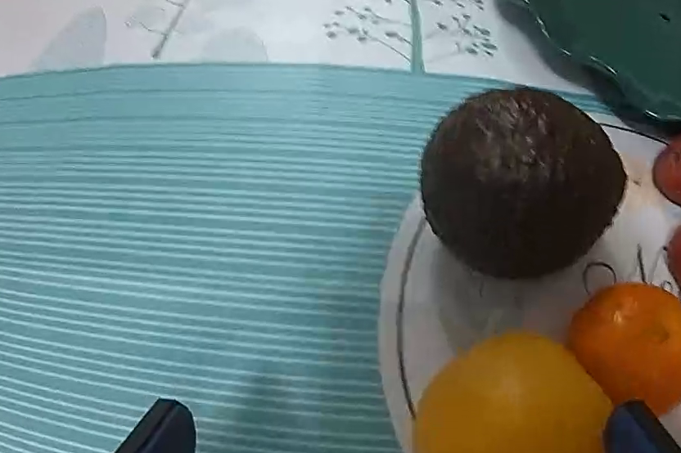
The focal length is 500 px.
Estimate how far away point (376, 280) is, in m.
0.172
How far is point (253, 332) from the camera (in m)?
0.160
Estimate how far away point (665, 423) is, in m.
0.156
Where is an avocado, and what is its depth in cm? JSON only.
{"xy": [521, 181], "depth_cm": 13.1}
